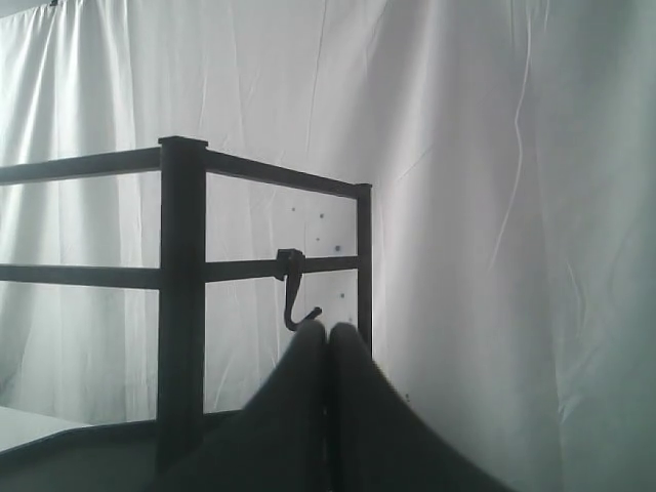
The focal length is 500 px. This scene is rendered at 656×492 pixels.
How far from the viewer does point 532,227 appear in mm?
731

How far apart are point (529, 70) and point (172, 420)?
698 mm

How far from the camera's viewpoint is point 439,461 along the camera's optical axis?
6.7 centimetres

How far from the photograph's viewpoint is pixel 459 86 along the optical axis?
2.555ft

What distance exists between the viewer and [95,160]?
0.770 feet

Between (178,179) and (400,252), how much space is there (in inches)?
24.34

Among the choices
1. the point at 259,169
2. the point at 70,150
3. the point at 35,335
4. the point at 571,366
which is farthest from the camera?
the point at 35,335

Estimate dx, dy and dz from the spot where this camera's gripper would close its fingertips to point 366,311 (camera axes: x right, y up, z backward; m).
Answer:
(0.033, -0.037, -0.287)

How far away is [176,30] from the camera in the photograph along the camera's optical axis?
3.342 feet

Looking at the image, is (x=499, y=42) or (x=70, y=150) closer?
(x=499, y=42)

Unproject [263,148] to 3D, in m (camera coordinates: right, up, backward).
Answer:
(-0.115, 0.142, -0.925)

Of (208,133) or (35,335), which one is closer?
(208,133)

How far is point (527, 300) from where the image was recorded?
0.731 meters

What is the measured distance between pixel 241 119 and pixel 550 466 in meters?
0.753

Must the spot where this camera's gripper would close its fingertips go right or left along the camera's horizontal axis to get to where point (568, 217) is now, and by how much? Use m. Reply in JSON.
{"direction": "right", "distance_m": 0.338}

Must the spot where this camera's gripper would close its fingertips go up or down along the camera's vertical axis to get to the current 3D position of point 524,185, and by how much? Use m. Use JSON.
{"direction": "up", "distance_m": 0.090}

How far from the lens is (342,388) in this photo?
8.7 centimetres

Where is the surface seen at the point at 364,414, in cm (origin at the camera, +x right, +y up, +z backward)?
(0.6, -2.9, -7.8)

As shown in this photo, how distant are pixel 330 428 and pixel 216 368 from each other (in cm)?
94.0

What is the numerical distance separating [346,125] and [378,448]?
32.01 inches

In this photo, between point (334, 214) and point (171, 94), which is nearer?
point (334, 214)

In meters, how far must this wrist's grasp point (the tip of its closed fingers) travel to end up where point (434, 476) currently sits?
0.059

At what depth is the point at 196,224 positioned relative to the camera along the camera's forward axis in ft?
0.759

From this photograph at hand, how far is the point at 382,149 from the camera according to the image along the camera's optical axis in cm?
83.0

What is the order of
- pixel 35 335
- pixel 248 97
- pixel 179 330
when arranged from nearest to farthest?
pixel 179 330, pixel 248 97, pixel 35 335

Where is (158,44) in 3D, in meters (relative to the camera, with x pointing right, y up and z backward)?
(-0.344, 0.369, -1.039)

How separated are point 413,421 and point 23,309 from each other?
1395mm
